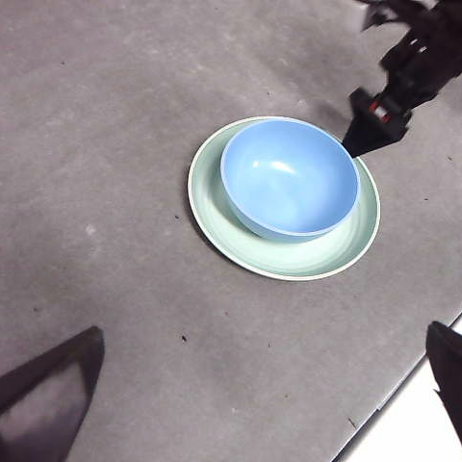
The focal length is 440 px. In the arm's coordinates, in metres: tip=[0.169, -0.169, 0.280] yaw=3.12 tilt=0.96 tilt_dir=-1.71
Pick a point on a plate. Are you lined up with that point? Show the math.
Plate: at (279, 255)
Spot straight below the gripper: (217, 458)
Error right in the picture ≈ 0.049 m
Error up in the picture ≈ 0.175 m
Picture right, in the arm's axes = (cos(yaw), sin(yaw)) = (cos(3.12), sin(3.12)) = (-1.000, 0.022)
Picture up, in the arm's axes = (-sin(yaw), cos(yaw)) = (-0.022, -1.000)
Move = error right · picture right + error up · picture up = 0.049 · (-1.000, 0.022) + 0.175 · (-0.022, -1.000) = (-0.053, -0.174) m
Target = tip + move = (0.169, -0.169) + (-0.053, -0.174) = (0.116, -0.343) m
Distance to move = √((-0.053)² + (-0.174)²) = 0.182 m
Lined up (within 0.02 m)? 0.182 ≥ 0.02, so no
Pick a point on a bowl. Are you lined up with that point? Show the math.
Bowl: at (290, 178)
Spot straight below the gripper: (217, 458)
Error right in the picture ≈ 0.062 m
Error up in the picture ≈ 0.269 m
Picture right, in the arm's axes = (cos(yaw), sin(yaw)) = (cos(3.12), sin(3.12)) = (-1.000, 0.022)
Picture up, in the arm's axes = (-sin(yaw), cos(yaw)) = (-0.022, -1.000)
Move = error right · picture right + error up · picture up = 0.062 · (-1.000, 0.022) + 0.269 · (-0.022, -1.000) = (-0.068, -0.268) m
Target = tip + move = (0.169, -0.169) + (-0.068, -0.268) = (0.101, -0.437) m
Distance to move = √((-0.068)² + (-0.268)²) = 0.276 m
Lined up (within 0.02 m)? 0.276 ≥ 0.02, so no
